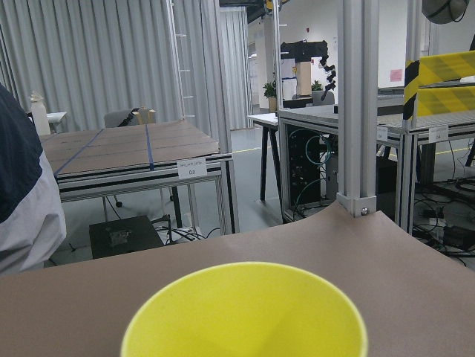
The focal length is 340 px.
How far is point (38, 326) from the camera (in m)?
0.27
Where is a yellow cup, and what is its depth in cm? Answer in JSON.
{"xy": [249, 309], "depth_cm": 18.0}
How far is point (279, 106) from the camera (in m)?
2.27
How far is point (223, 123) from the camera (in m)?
0.96
